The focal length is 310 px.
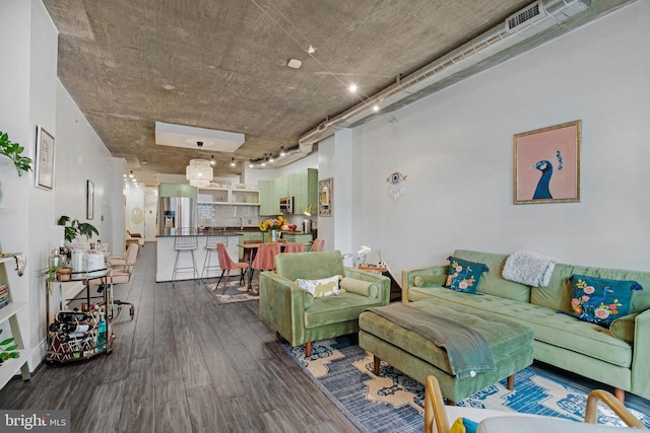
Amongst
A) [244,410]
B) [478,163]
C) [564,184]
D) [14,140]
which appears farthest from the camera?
[478,163]

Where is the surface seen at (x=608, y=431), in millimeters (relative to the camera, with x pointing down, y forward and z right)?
(519, 751, 684)

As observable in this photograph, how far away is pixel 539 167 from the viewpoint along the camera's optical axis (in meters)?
3.41

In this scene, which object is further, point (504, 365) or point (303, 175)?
point (303, 175)

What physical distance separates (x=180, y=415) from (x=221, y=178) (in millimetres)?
12169

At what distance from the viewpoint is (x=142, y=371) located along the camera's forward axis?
8.95 feet

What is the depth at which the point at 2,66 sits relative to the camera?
8.40ft

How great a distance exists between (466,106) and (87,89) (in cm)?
546

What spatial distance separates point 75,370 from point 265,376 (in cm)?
167

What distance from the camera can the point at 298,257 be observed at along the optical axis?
3719mm

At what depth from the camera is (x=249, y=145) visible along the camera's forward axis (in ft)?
26.2

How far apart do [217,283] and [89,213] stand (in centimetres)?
287

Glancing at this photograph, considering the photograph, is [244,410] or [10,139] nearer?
[244,410]

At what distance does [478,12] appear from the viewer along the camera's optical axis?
9.62ft

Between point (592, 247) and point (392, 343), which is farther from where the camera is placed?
point (592, 247)

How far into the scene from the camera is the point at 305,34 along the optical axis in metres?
3.27

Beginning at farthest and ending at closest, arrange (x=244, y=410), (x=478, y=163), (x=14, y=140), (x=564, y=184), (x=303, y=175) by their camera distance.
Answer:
(x=303, y=175) > (x=478, y=163) > (x=564, y=184) > (x=14, y=140) > (x=244, y=410)

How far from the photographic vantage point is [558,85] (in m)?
3.27

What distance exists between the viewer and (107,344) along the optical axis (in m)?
3.04

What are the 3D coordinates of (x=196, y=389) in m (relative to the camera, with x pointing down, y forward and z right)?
(1.37, 2.45, -1.01)

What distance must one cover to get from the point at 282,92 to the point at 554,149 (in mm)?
3594

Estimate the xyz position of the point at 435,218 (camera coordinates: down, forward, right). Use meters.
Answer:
(0.03, 4.68, 1.65)

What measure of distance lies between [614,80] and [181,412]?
15.0ft
